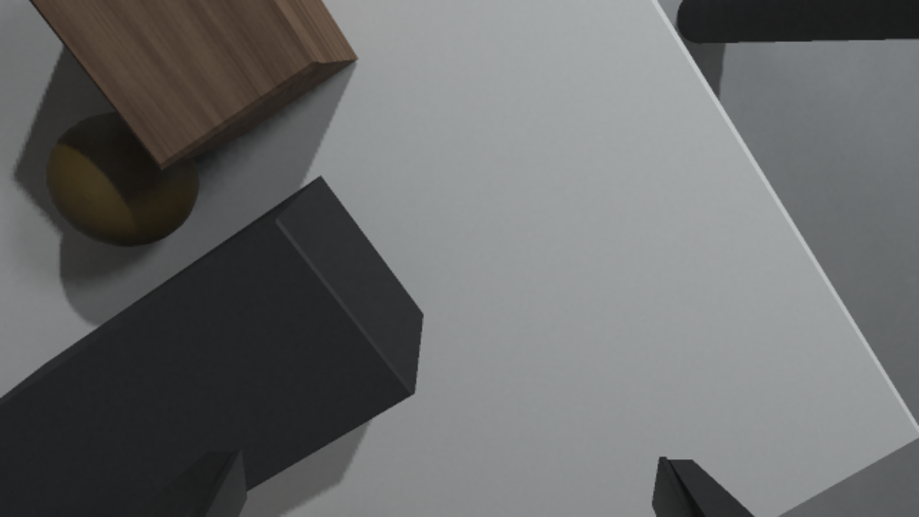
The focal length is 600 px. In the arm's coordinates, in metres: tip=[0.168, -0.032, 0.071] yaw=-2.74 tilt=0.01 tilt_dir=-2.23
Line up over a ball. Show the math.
Ball: at (117, 184)
Spot straight below the gripper: (451, 293)
Offset right in the image ≈ -0.090 m
Offset up in the image ≈ 0.046 m
Image right, in the arm's axes = (cos(yaw), sin(yaw)) = (cos(-2.74), sin(-2.74)) = (-0.920, -0.391)
Image up, in the arm's axes = (-sin(yaw), cos(yaw)) = (0.391, -0.920)
Move = offset right × image right + offset up × image up = -0.090 × (-0.920, -0.391) + 0.046 × (0.391, -0.920) = (0.101, -0.007) m
New position = tip + move = (0.168, -0.032) + (0.101, -0.007) = (0.269, -0.039) m
Distance to move = √(0.101² + (-0.007)²) = 0.101 m
Lined up already (within 0.02 m)? 0.101 ≥ 0.02, so no
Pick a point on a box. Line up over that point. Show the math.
Box: at (217, 368)
Spot straight below the gripper: (451, 293)
Offset right in the image ≈ -0.063 m
Offset up in the image ≈ 0.000 m
Image right, in the arm's axes = (cos(yaw), sin(yaw)) = (cos(-2.74), sin(-2.74)) = (-0.920, -0.391)
Image up, in the arm's axes = (-sin(yaw), cos(yaw)) = (0.391, -0.920)
Move = offset right × image right + offset up × image up = -0.063 × (-0.920, -0.391) + 0.000 × (0.391, -0.920) = (0.058, 0.025) m
New position = tip + move = (0.168, -0.032) + (0.058, 0.025) = (0.226, -0.007) m
Distance to move = √(0.058² + 0.025²) = 0.063 m
Lined up already (within 0.02 m)? 0.063 ≥ 0.02, so no
